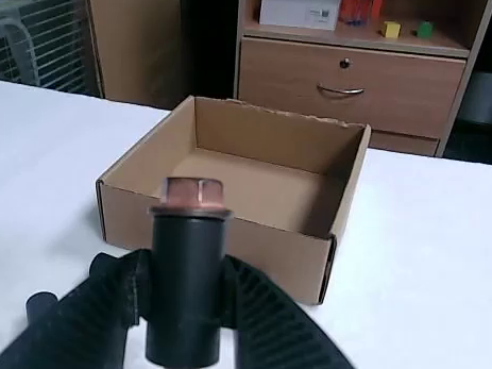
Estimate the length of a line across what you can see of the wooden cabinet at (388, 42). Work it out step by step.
Physical size ≈ 53.2 cm
Edge pixels: (238, 34), (478, 47)
Apparent size = √((478 - 238)² + (47 - 34)²) = 240 px
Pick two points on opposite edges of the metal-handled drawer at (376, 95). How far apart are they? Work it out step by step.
Physical size ≈ 50.8 cm
Edge pixels: (239, 81), (452, 103)
Apparent size = √((452 - 239)² + (103 - 81)²) = 214 px
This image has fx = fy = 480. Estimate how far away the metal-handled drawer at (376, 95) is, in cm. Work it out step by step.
Distance from the camera = focal length × physical size / apparent size = 480 × 50.8 / 214 = 113.9 cm
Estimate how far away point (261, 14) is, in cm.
120.3
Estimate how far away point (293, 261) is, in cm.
27.0
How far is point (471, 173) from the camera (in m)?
0.412
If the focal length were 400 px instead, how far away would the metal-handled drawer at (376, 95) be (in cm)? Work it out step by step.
Distance from the camera = focal length × physical size / apparent size = 400 × 50.8 / 214 = 95.0 cm
